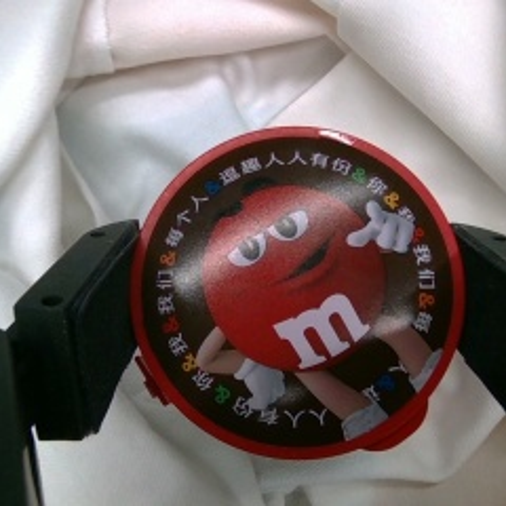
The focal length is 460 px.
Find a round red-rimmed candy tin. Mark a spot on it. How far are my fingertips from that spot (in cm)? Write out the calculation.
Where the fingertips would meet: at (302, 261), depth: about 11.2 cm
Round red-rimmed candy tin: at (296, 277), depth: about 7.8 cm
Ahead = object depth - fingertip depth = 7.8 - 11.2 = -3.4 cm
Right of the fingertips: about -0.4 cm
Down from the fingertips: about 0.2 cm
Total distance = sqrt(ahead^2 + right^2 + down^2) = sqrt((-3.4)^2 + (-0.4)^2 + 0.2^2) = 3.4 cm
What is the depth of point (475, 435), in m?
0.153
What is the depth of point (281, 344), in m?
0.077
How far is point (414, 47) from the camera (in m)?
0.160
